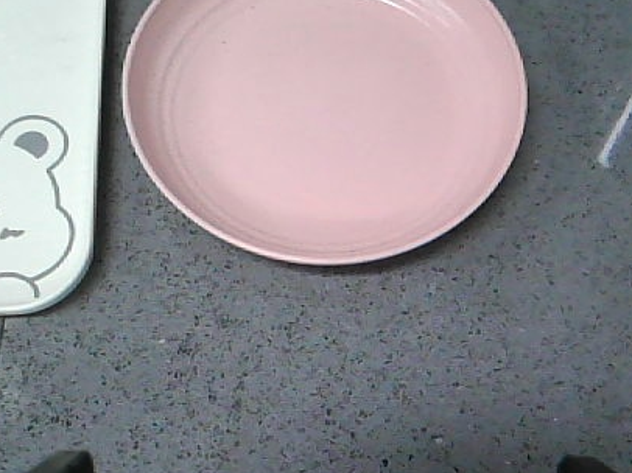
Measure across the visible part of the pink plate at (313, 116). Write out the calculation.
Real span ≈ 19.3 cm
Endpoints: (126, 116), (523, 116)
Span in pixels = 523 − 126 = 397 px
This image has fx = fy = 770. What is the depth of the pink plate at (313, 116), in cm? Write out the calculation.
Depth = focal length × real span ÷ span in pixels = 770 × 19.3 ÷ 397 = 37.4 cm
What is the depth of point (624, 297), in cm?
37.5
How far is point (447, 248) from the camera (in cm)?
38.1
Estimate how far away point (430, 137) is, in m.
0.393
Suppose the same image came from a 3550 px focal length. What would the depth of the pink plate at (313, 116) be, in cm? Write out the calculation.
Depth = focal length × real span ÷ span in pixels = 3550 × 19.3 ÷ 397 = 172.6 cm
